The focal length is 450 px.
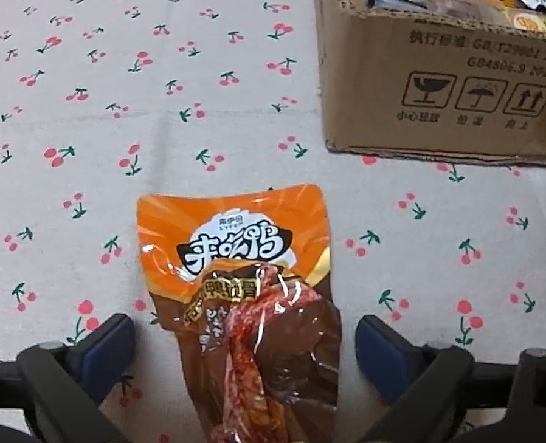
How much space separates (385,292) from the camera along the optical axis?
0.560 feet

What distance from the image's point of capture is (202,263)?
0.154 metres

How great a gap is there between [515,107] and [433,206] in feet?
0.191

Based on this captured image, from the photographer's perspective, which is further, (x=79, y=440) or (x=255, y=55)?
(x=255, y=55)

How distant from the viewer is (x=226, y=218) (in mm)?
168

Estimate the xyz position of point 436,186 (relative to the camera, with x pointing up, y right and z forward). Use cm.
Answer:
(1.6, 7.5, 19.8)

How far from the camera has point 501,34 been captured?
14.0 cm

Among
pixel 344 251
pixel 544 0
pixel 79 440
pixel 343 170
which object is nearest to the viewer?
pixel 79 440

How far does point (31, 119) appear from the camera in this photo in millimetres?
216

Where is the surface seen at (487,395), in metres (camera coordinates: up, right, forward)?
(-0.038, 0.047, 0.086)

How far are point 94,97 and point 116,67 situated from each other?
2.6cm

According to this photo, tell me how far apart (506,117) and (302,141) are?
0.315 feet

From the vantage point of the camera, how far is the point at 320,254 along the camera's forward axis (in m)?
0.160

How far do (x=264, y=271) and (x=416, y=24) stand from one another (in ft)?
0.330

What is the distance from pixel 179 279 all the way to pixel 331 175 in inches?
3.32

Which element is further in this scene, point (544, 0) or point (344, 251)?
point (544, 0)

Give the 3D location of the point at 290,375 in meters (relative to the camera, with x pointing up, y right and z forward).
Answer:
(-0.046, 0.006, 0.131)

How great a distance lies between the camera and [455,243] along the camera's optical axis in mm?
183

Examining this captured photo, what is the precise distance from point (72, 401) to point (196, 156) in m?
0.147

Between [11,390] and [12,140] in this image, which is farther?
[12,140]

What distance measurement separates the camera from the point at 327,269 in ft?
0.511

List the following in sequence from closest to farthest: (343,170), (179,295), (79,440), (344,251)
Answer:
(79,440), (179,295), (344,251), (343,170)

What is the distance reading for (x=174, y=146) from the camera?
0.206 metres
